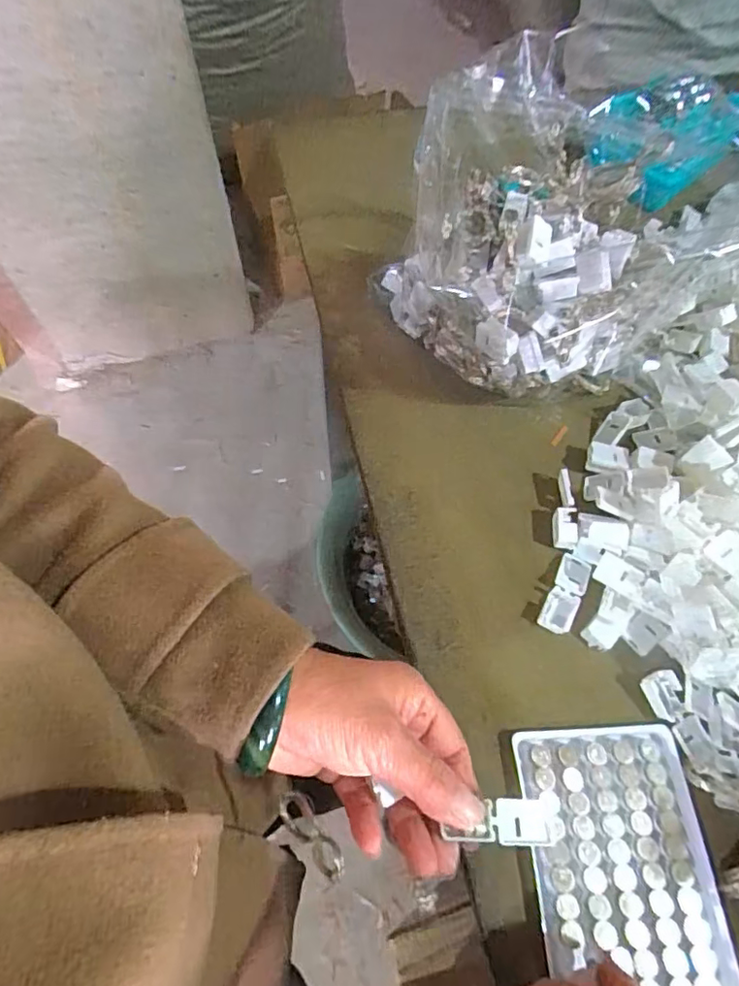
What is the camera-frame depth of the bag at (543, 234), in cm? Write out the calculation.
Opposite edges: (525, 33), (525, 395)
Real size across the line of sight ≈ 25.2 cm
Apparent size = 395 - 33 = 362 px
Focal length ≈ 550 px
Distance from the camera = focal length · real size / apparent size = 550 · 25.2 / 362 = 38.3 cm
